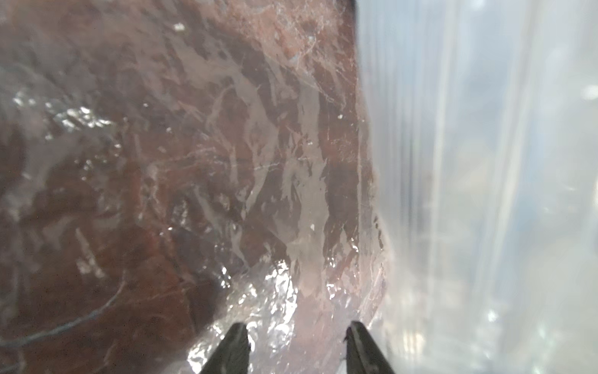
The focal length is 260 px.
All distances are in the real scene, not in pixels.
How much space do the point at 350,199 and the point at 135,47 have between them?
0.120m

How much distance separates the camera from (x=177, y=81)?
0.091 metres

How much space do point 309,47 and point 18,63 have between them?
104 millimetres

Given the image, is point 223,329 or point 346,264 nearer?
point 223,329

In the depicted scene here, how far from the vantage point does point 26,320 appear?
0.070 m

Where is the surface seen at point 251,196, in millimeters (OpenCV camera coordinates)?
(-21, 4, 112)

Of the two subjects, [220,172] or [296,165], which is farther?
[296,165]

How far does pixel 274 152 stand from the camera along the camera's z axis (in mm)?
118

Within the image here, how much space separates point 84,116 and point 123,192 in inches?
0.91

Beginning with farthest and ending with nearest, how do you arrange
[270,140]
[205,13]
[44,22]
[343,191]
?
[343,191] > [270,140] > [205,13] > [44,22]

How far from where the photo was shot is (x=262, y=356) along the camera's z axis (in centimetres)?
12.0

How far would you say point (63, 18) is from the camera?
0.072m

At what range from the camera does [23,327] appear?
70 millimetres

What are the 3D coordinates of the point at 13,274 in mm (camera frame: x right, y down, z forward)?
(-77, 22, 68)

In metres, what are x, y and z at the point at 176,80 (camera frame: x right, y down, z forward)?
(-0.043, -0.035, 0.091)

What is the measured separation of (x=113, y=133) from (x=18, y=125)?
0.021 m

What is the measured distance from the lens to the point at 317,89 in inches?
5.20

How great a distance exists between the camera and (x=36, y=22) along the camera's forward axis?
2.70 inches

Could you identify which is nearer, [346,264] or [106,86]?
[106,86]

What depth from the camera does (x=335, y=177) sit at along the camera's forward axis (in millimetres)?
144

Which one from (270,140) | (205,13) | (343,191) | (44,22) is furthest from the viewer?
(343,191)

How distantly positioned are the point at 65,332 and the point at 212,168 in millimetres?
64

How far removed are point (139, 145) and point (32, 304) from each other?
0.166 ft
